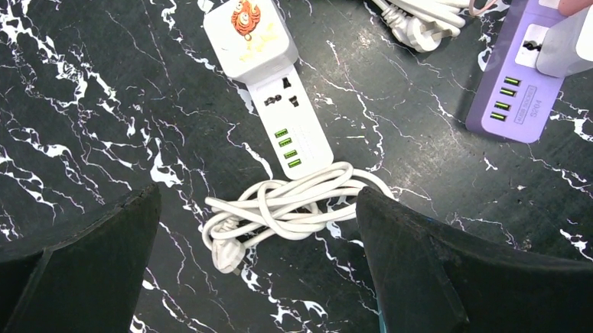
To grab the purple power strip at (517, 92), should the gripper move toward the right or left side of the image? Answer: right
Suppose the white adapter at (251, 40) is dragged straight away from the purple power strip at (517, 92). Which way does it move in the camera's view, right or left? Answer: left
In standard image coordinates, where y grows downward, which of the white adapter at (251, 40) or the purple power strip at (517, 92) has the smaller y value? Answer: the white adapter
